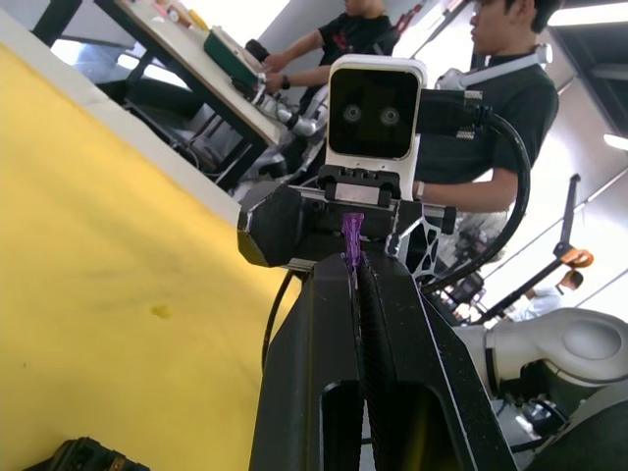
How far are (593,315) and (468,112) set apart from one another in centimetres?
23.3

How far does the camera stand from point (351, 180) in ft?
0.608

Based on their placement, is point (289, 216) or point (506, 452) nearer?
point (506, 452)

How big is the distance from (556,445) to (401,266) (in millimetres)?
277

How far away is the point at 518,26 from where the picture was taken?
3.177 ft

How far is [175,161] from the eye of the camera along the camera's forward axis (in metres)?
0.642

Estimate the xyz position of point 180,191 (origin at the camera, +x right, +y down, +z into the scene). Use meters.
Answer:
(-0.196, -0.068, 0.563)

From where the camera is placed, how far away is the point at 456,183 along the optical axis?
1.014 meters

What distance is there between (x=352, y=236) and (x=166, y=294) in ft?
0.992

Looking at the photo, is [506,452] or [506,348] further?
[506,348]

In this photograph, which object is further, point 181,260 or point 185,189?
point 185,189

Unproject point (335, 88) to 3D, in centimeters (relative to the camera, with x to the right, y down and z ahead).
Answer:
(1.0, -7.4, 19.0)

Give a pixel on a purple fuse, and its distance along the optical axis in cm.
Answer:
(352,238), 9.9 cm

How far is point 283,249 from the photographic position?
0.555ft

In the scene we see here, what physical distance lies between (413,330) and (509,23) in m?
1.168

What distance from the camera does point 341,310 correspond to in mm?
69

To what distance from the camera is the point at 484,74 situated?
38.11 inches

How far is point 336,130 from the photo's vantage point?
0.651 ft
